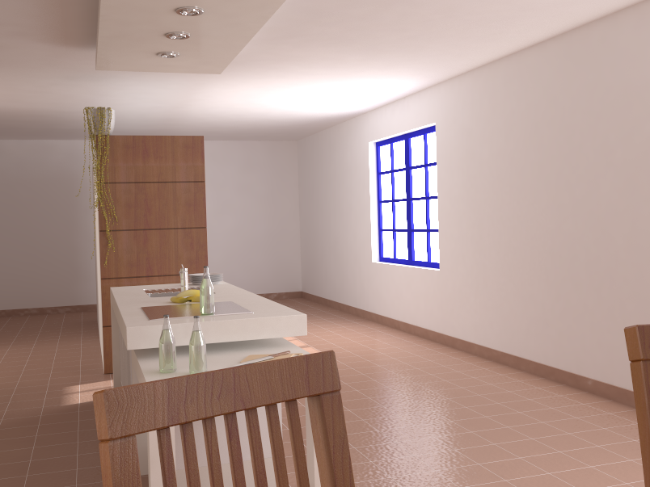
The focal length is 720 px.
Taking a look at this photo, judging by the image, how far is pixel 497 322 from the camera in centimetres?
602

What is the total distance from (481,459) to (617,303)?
5.37ft

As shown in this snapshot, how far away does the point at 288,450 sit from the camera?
3.89 meters

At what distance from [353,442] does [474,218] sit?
290cm

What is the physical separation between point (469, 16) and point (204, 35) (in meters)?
1.67

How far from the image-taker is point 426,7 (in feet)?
14.1

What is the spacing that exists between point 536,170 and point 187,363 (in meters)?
3.39

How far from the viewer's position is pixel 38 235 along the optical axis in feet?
33.4

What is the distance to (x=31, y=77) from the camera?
5.90 metres

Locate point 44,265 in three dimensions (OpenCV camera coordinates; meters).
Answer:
(-4.02, 0.31, 10.22)

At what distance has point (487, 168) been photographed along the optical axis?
607 cm

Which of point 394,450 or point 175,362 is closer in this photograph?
point 175,362

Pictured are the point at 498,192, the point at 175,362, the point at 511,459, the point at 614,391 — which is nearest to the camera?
the point at 175,362

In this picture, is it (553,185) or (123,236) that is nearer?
(553,185)

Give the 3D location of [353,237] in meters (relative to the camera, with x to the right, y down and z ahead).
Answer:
(0.37, -0.08, 9.15)

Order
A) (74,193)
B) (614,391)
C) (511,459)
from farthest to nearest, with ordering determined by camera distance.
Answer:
(74,193)
(614,391)
(511,459)

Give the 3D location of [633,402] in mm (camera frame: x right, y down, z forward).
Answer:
(1936, 999, 4553)

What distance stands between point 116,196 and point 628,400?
4.16 meters

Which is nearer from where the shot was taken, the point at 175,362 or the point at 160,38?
the point at 175,362

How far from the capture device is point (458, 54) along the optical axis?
559 cm

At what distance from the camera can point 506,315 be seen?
5.89 metres

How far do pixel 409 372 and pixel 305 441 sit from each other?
1.86 meters

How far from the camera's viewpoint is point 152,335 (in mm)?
3149
